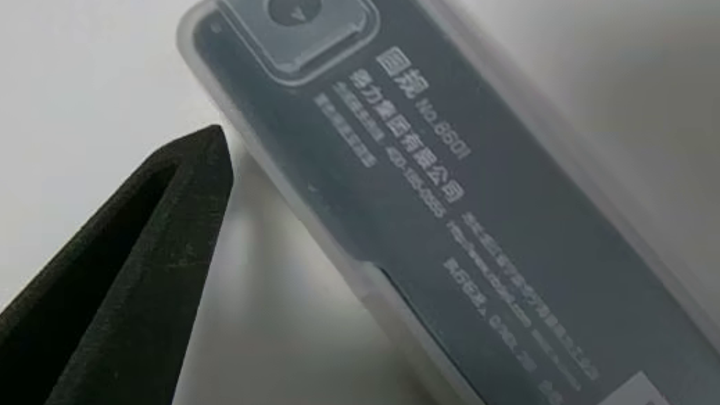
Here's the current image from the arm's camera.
Operator: depth from camera for pixel 283,90
Robot: approximately 13.1 cm
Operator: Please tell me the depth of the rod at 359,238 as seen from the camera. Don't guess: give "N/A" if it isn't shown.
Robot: N/A
Operator: 6 cm — is pixel 233,201 closer than that to the camera? Reply YES or NO.
Robot: NO
Operator: Can you see the case? Reply YES or NO.
Robot: YES
